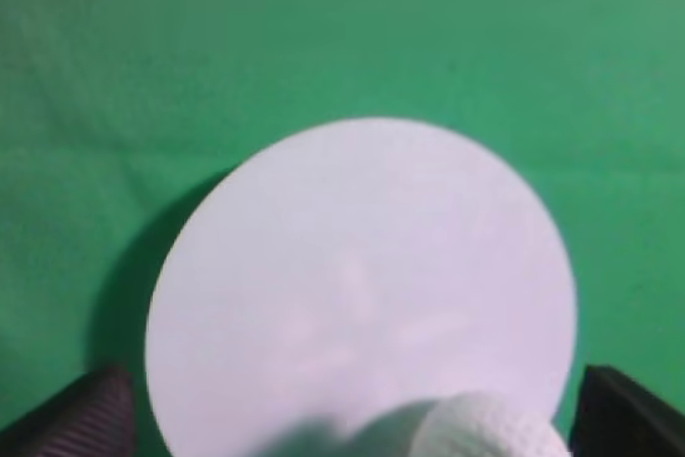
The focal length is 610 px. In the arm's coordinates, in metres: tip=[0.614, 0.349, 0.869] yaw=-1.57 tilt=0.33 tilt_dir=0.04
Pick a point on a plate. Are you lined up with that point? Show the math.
Plate: pixel (347, 286)
Going straight down, the gripper lands at: (358, 360)
Error right in the picture: about -0.003 m
Error up in the picture: about 0.021 m
Picture right, in the arm's axes = (cos(yaw), sin(yaw)) = (cos(-1.57), sin(-1.57)) = (0.001, -1.000)
Picture up, in the arm's axes = (-sin(yaw), cos(yaw)) = (1.000, 0.001)
Move = error right * picture right + error up * picture up = -0.003 * (0.001, -1.000) + 0.021 * (1.000, 0.001) = (0.021, 0.003) m
New position = tip + move = (0.614, 0.349) + (0.021, 0.003) = (0.635, 0.352) m
Length of the move = sqrt(0.021^2 + 0.003^2) = 0.021 m
Lined up (within 0.02 m)? 0.021 >= 0.02, so no
